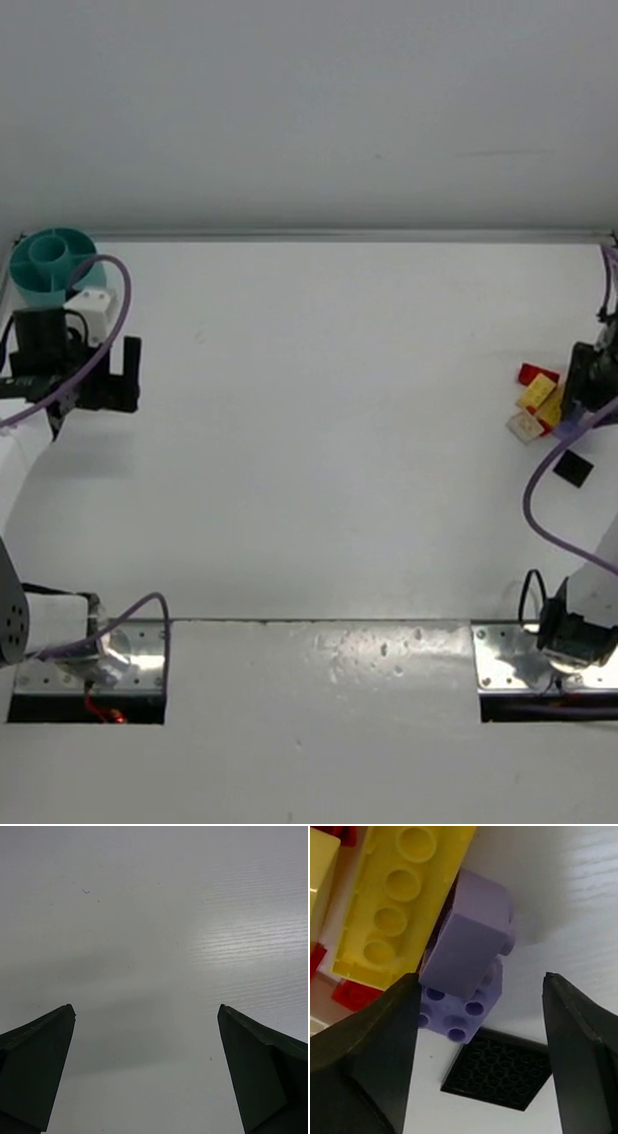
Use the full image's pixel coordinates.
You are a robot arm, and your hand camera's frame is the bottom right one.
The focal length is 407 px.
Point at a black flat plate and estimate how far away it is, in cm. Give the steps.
Pixel: (497, 1070)
Edge pixels: (455, 1057), (545, 1082)
Size in pixels = sqrt((545 - 455)^2 + (1082 - 1057)^2) = 93 px
Real size ≈ 4.8 cm
Distance = focal length * real size / size in pixels = 407 * 4.8 / 93 = 21.0 cm
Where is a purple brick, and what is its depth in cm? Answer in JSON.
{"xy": [466, 942], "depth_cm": 12.8}
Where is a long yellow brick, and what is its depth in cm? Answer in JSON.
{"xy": [409, 854], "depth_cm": 13.1}
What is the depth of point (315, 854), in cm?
11.5
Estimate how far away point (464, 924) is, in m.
0.12
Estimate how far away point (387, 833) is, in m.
0.13
